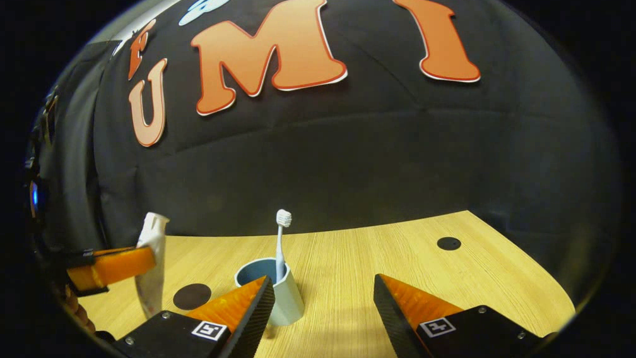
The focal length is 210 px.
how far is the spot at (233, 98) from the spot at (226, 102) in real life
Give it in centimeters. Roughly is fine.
2cm
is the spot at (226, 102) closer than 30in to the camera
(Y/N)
Y
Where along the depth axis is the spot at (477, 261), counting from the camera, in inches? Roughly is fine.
10in
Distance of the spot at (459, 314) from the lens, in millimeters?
58mm
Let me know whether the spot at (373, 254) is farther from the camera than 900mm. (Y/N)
N
